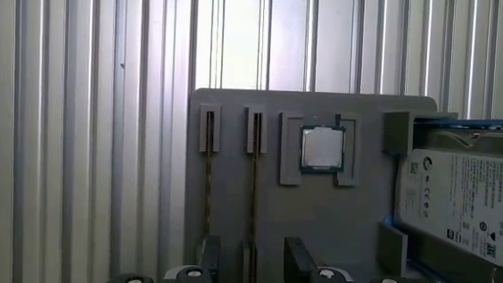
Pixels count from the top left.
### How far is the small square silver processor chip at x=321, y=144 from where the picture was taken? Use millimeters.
279 millimeters from the camera.

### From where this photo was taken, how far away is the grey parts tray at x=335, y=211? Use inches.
Looks like 11.5 inches.

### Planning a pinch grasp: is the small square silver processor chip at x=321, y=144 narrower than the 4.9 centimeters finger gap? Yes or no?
Yes

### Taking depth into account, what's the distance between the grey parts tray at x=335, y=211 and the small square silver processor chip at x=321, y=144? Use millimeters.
The distance is about 60 millimeters.

